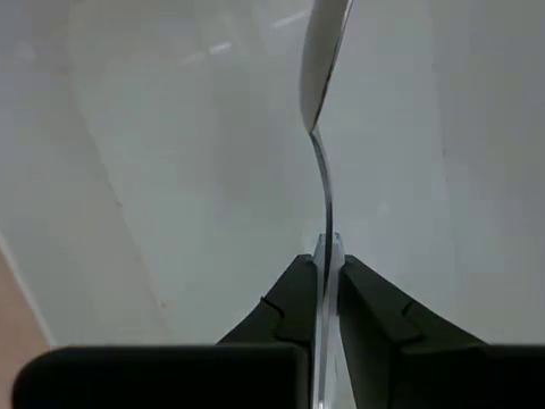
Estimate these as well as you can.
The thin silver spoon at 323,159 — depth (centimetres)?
about 13.7 cm
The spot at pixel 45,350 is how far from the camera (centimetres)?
about 15.1 cm
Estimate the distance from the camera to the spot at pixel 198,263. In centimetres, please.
about 14.4 cm
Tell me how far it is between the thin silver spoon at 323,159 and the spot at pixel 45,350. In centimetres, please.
about 13.5 cm
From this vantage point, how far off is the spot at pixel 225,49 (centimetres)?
about 12.4 cm
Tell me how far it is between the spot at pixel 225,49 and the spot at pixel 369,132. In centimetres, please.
about 5.8 cm
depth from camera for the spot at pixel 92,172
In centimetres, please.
about 13.3 cm
